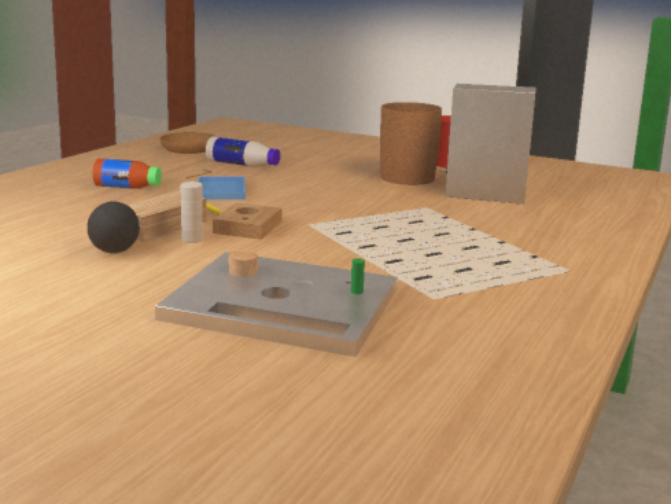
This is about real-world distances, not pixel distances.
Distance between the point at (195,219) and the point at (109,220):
4.8 inches
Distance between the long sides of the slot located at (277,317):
1.0 inches
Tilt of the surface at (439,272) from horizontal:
0 deg
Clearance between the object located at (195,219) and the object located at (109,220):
2.4 inches
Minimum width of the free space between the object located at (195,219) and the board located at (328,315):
3.5 inches
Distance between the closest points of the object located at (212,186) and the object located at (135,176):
2.4 inches
